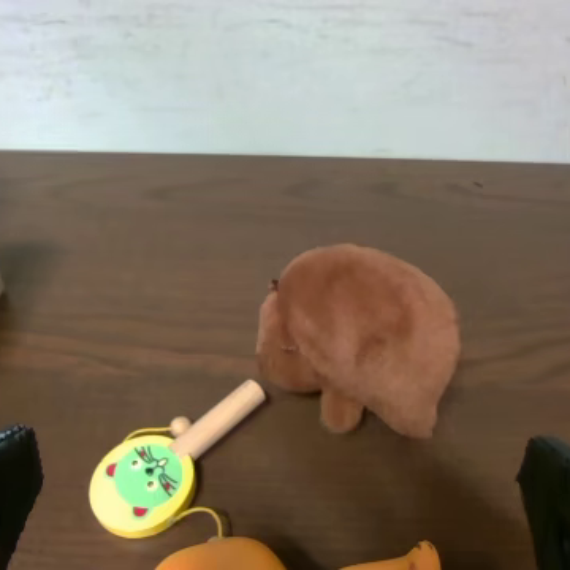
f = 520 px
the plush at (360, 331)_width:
10.6 centimetres
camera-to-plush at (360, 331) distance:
24.5 centimetres
